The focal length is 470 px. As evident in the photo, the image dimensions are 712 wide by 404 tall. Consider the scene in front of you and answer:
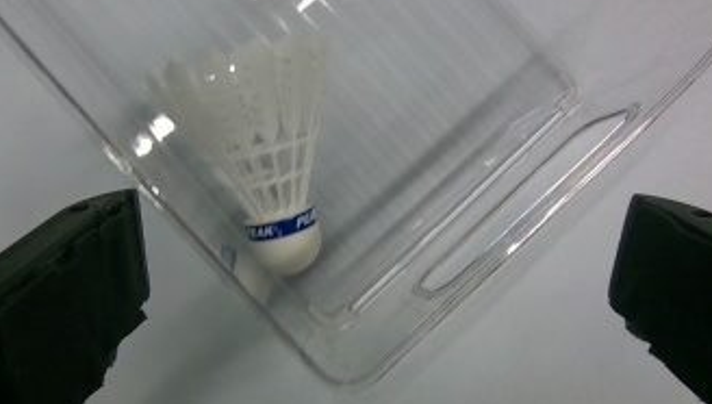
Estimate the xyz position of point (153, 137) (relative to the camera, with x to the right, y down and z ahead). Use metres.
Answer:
(-0.082, -0.026, 0.186)

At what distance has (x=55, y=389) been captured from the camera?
0.213 feet

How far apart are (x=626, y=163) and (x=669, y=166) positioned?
0.067ft

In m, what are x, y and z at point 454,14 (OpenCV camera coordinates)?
(0.042, -0.081, 0.204)

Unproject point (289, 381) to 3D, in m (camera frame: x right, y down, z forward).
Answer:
(-0.026, 0.071, 0.186)

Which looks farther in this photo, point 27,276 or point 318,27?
point 318,27

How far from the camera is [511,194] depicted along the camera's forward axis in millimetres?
202

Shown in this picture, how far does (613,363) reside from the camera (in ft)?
0.666

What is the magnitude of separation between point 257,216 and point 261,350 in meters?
0.058

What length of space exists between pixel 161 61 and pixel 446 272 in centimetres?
14.5

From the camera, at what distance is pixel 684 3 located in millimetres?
218

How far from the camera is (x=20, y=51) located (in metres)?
0.182

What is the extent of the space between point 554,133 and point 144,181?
0.567 ft

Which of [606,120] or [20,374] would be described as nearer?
[20,374]

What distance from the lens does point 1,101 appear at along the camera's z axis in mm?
180

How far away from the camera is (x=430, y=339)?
194 millimetres

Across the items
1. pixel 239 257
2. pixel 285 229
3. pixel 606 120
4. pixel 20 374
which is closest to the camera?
pixel 20 374

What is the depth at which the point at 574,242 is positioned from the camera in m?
0.204

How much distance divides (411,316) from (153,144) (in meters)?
0.125

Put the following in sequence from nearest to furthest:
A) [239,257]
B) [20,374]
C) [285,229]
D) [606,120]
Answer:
[20,374]
[285,229]
[239,257]
[606,120]

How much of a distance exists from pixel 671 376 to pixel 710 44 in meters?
0.149

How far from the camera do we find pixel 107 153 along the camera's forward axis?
0.184m

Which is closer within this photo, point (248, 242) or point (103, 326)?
point (103, 326)
